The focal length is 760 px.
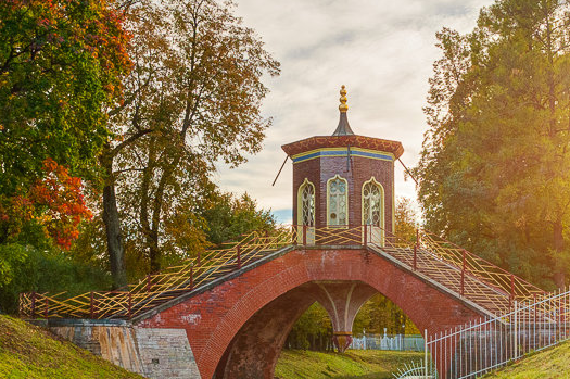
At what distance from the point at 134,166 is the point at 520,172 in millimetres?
15213

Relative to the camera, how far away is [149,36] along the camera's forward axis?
2895 centimetres

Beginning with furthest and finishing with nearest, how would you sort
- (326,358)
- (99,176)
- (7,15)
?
(326,358) > (99,176) > (7,15)

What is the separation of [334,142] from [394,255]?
20.0 ft

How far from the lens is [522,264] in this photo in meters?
30.9

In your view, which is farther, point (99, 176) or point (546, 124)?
point (546, 124)

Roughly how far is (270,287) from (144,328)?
4.46 meters

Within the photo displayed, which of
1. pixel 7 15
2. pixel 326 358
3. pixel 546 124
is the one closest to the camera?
pixel 7 15

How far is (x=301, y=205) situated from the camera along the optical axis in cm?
3092

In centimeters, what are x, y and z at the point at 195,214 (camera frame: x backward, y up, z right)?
(-3290, -109, -383)

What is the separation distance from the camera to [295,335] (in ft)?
150

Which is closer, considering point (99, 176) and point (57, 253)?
point (99, 176)

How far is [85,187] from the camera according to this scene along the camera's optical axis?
24.1 meters

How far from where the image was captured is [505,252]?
31.6 metres

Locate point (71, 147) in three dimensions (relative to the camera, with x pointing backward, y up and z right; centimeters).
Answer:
(-1939, 105, -539)

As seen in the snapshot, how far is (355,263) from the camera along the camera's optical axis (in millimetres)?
26246

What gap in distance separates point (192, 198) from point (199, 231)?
153cm

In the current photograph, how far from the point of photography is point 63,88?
741 inches

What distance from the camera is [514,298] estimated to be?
22.6 m

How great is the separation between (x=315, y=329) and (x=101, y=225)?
16.2m

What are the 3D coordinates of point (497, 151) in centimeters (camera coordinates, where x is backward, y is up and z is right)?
(-3040, 147, 837)

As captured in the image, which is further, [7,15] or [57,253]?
[57,253]

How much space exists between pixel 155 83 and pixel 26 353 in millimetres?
12872
